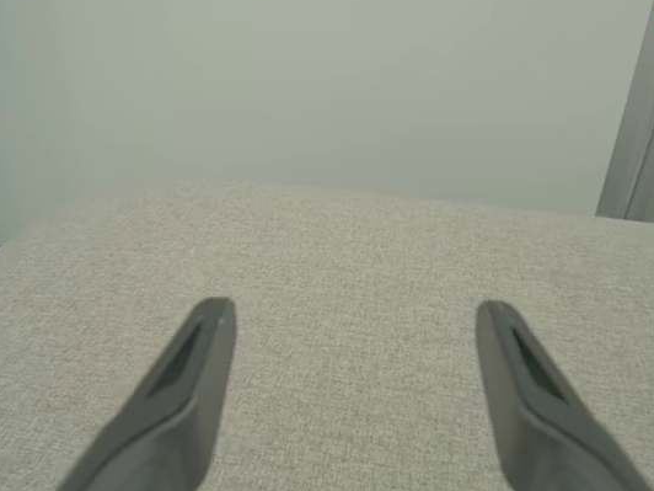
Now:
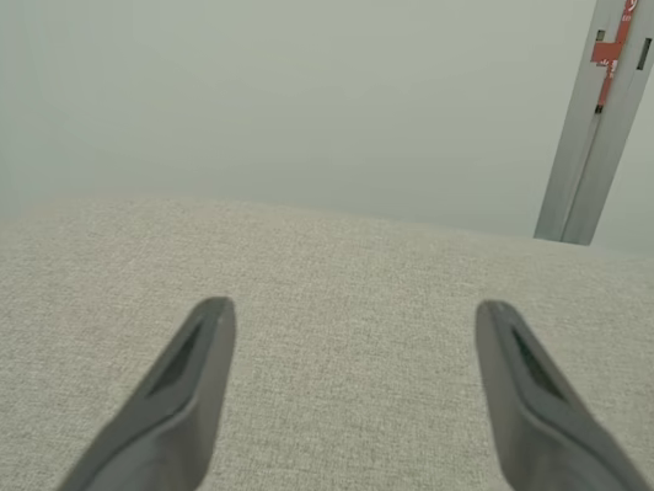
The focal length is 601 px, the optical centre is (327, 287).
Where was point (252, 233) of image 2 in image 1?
[310, 218]
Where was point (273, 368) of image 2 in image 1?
[341, 358]
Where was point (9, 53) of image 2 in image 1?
[60, 45]
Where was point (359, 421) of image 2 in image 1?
[434, 413]
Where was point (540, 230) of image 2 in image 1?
[603, 205]
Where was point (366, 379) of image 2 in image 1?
[439, 369]
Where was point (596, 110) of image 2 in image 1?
out of view
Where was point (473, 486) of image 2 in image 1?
hidden
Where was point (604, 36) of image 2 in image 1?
out of view
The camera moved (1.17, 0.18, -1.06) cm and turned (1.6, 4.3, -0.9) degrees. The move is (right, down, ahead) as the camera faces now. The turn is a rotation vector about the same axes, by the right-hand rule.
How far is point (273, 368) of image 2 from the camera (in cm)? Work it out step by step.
In image 1: (341, 358)
Lens distortion: small
Without the rotation = (341, 358) rotated by (-1.6, -4.3, 0.9) degrees = (295, 375)
Disparity in x = 295 - 273 = 22 px
Pixels from centre = 295 - 327 = -32 px
Depth = (focal length * move right - pixels from centre * move ahead) / disparity = (601 * 1.17 - (-32) * (-1.06)) / 22 = (703.17 - 33.92) / 22 = 669.25 / 22 = 30.4 cm
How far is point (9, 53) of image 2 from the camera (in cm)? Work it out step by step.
In image 1: (60, 45)
Lens distortion: small
Without the rotation = (60, 45) rotated by (-1.6, -4.3, 0.9) degrees = (11, 51)
Disparity in x = 11 - 9 = 2 px, too small to triangulate
Depth by eye ≈ 76.2 cm
